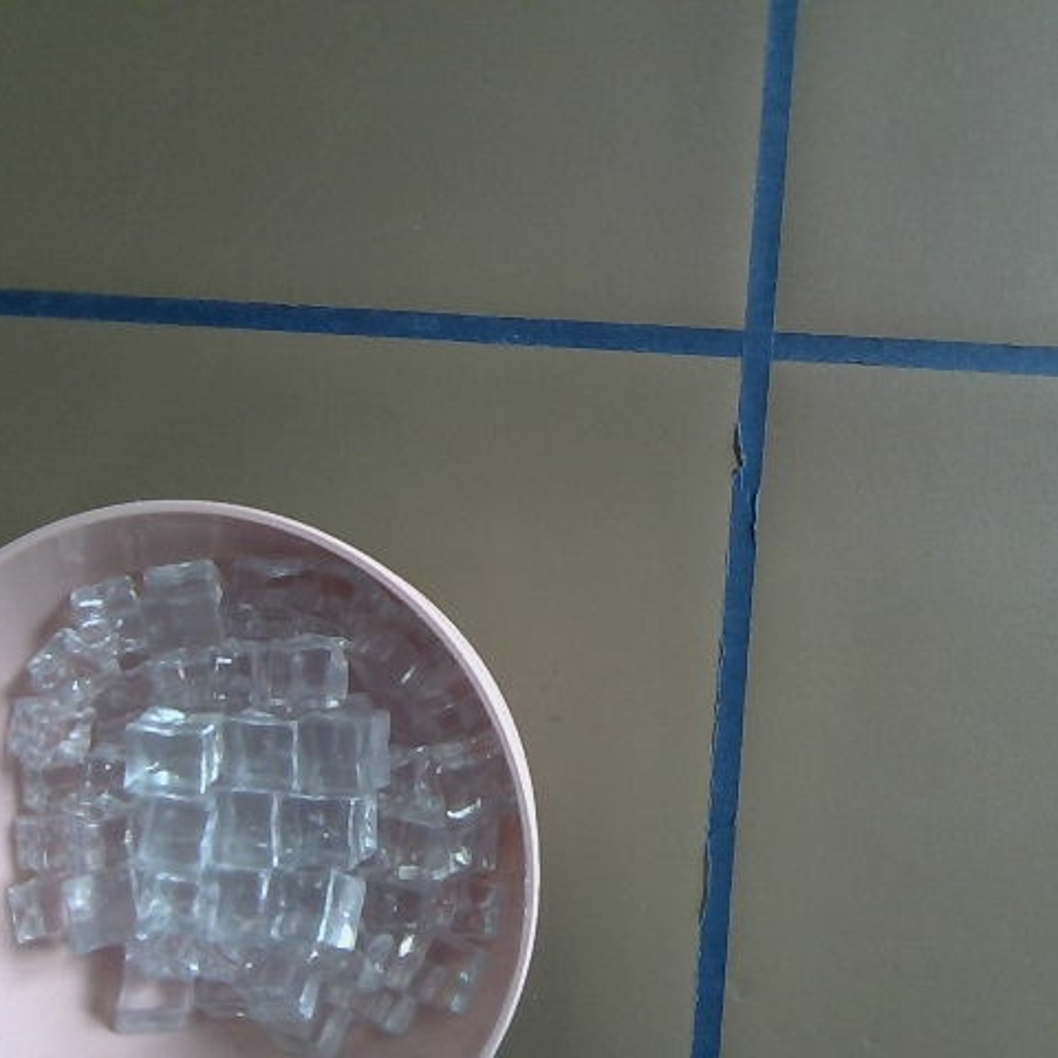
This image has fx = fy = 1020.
Operator: In the robot's view, is the ice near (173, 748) wider than 0.06m?
Robot: No
Operator: which way must the ice travel sideways to end up centred in the photo?
Robot: Right
Operator: what's the camera-frame offset from the pink bowl near (20, 1001) to the ice near (173, 748) (left/right, up/down, forward/back)?
Robot: Right: 0.052m / up: 0.083m / back: 0.005m
